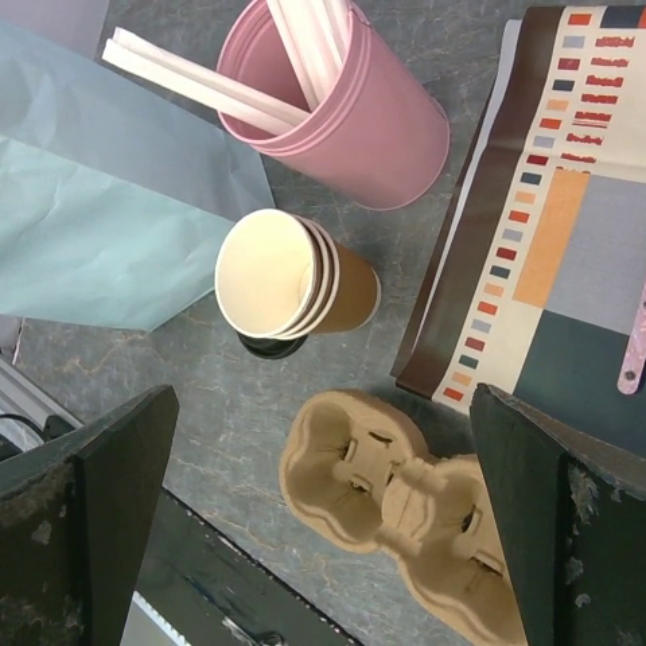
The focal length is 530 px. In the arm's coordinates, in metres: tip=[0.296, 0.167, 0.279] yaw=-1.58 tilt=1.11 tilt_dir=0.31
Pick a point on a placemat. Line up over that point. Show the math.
Placemat: pixel (528, 302)
Going straight down, the gripper lands at: (529, 400)
Error right in the picture ≈ 0.003 m
Error up in the picture ≈ 0.070 m
Picture right, in the arm's axes = (cos(yaw), sin(yaw)) = (cos(-1.58), sin(-1.58)) = (-0.009, -1.000)
Picture up, in the arm's axes = (-sin(yaw), cos(yaw)) = (1.000, -0.009)
Move = error right · picture right + error up · picture up = 0.003 · (-0.009, -1.000) + 0.070 · (1.000, -0.009) = (0.070, -0.004) m
New position = tip + move = (0.296, 0.167) + (0.070, -0.004) = (0.366, 0.163) m
Length of the move = √(0.070² + (-0.004)²) = 0.070 m
Lined up before moving (within 0.02 m)? 0.070 ≥ 0.02, so no
